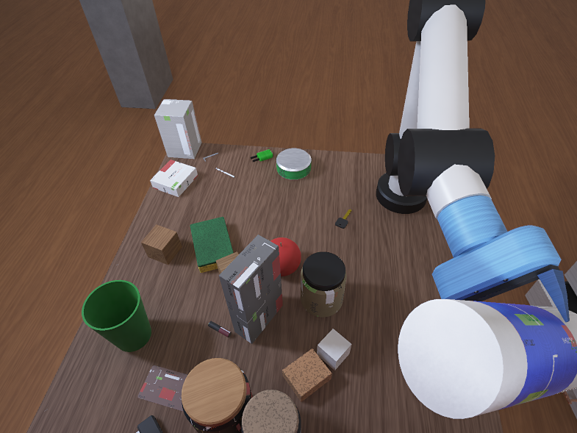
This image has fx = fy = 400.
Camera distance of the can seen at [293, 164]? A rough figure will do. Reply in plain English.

The depth is 94 centimeters.

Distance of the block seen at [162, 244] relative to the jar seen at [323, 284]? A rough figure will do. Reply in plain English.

Just about 33 centimeters.

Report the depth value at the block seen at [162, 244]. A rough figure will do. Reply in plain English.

Close to 77 centimeters.

